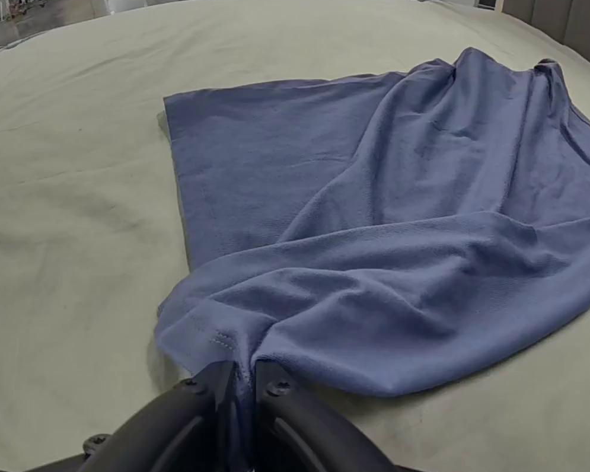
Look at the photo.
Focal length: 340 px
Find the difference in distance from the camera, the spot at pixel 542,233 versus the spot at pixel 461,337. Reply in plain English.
It's 0.046 m deeper.
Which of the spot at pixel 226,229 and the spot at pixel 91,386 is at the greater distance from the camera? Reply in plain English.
Farther: the spot at pixel 226,229
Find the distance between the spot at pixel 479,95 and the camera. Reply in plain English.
0.346 m or so.
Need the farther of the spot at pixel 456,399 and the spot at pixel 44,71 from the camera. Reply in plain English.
That would be the spot at pixel 44,71.
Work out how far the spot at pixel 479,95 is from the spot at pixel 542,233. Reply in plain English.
About 0.214 m apart.
